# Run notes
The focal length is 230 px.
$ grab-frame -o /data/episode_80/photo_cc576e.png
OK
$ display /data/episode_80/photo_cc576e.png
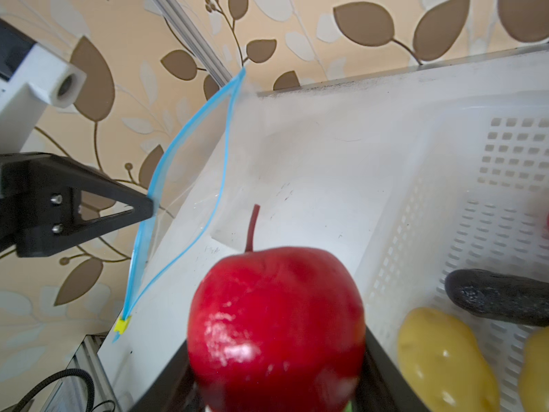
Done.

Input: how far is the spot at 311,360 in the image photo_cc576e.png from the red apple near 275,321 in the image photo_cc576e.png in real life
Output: 1.3 centimeters
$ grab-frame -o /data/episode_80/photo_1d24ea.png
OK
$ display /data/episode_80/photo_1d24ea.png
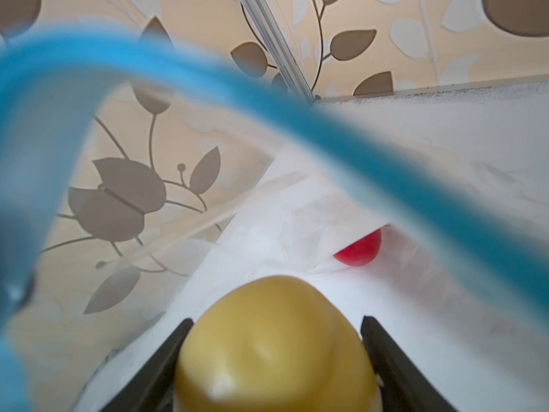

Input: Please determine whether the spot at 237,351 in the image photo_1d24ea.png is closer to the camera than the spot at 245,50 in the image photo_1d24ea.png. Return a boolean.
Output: True
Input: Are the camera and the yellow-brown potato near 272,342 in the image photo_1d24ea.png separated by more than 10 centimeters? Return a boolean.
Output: False
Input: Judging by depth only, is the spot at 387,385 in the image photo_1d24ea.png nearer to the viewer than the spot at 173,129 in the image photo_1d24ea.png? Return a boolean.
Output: True
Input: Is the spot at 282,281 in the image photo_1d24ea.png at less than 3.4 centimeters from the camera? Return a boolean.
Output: False
